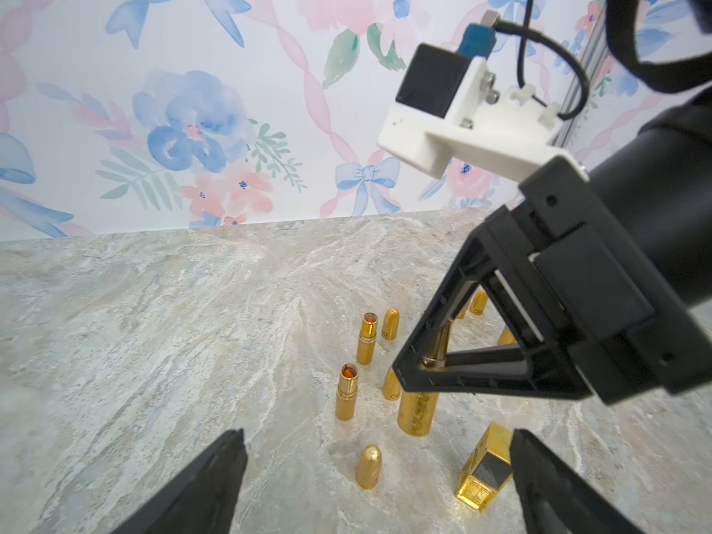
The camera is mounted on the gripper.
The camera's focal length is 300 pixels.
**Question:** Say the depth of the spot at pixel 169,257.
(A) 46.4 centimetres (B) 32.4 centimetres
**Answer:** (A)

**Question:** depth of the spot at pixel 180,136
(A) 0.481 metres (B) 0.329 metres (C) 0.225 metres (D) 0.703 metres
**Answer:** (A)

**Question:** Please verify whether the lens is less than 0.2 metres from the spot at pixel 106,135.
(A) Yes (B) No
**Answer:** (B)

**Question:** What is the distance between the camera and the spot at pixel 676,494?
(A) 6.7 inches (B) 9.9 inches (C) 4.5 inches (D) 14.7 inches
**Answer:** (B)

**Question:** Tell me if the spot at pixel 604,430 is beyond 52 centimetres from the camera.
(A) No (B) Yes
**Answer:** (A)

